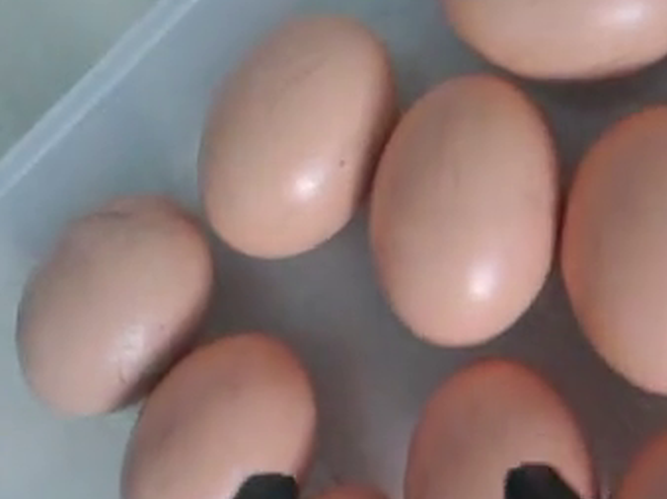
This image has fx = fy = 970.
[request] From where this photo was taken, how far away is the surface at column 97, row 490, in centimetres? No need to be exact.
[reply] The camera is 28 centimetres from the surface at column 97, row 490.
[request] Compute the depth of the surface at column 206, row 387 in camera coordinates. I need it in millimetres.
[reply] Looks like 225 millimetres.
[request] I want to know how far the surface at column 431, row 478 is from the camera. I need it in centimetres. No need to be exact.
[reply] The depth is 20 centimetres.
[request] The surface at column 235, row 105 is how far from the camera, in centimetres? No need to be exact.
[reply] The camera is 22 centimetres from the surface at column 235, row 105.
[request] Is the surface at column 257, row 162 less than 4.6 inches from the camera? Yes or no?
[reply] no
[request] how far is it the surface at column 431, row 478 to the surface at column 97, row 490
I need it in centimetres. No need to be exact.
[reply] Close to 12 centimetres.
